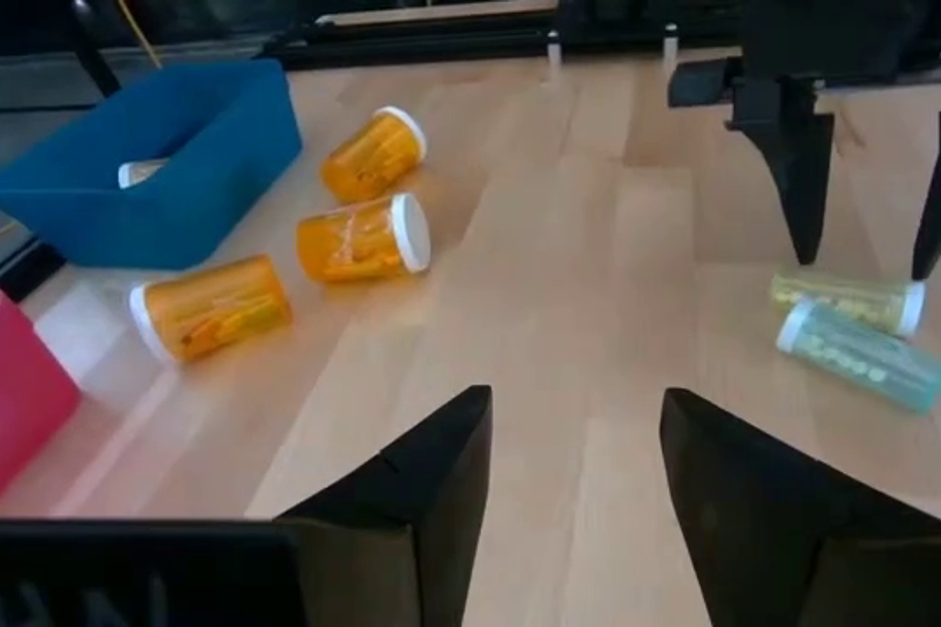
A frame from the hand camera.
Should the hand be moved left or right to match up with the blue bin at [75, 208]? left
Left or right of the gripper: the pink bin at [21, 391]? left
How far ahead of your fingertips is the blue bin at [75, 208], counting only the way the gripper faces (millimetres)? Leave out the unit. 251
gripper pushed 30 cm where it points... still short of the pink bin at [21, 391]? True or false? False
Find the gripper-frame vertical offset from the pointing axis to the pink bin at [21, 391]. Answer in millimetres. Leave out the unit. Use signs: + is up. -69
